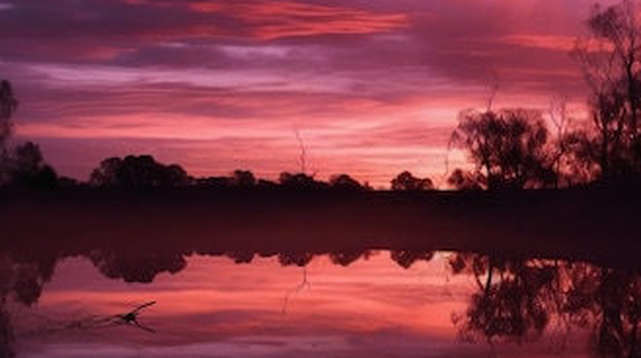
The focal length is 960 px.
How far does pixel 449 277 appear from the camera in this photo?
2431cm

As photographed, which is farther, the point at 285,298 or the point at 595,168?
the point at 595,168

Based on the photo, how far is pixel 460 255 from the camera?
32259 millimetres

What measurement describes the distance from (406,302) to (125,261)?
12.4 meters

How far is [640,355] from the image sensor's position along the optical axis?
1210 cm

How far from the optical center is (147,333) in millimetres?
14088

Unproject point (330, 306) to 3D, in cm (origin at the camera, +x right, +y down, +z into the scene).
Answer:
(18, 235, 1755)

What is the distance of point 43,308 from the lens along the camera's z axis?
17106 millimetres

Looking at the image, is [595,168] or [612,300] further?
[595,168]

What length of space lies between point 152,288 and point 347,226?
25.6 meters

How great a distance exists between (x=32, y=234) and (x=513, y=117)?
117 feet

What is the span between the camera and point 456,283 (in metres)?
22.6

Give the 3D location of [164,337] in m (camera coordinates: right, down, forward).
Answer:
(-2.21, 2.26, 13.70)

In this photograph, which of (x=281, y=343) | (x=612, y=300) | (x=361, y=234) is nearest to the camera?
(x=281, y=343)

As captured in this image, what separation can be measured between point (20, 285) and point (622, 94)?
34862 mm

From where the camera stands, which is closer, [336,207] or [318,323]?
[318,323]

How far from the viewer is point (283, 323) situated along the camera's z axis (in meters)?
15.1

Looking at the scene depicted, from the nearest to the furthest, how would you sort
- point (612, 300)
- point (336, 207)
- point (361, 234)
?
point (612, 300) < point (361, 234) < point (336, 207)

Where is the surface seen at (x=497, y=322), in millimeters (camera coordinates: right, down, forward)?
(2923, 2361, 15584)

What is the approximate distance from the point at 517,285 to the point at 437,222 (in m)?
24.9

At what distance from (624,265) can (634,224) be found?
45.5 ft

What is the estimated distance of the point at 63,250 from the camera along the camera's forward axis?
3388 centimetres

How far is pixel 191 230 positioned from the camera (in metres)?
45.2
